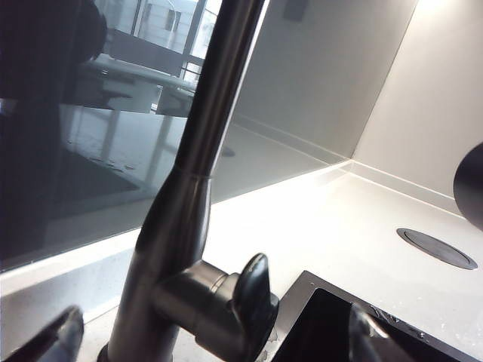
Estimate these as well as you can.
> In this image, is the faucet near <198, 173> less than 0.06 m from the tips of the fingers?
No
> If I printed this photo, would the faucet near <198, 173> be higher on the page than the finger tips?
Yes
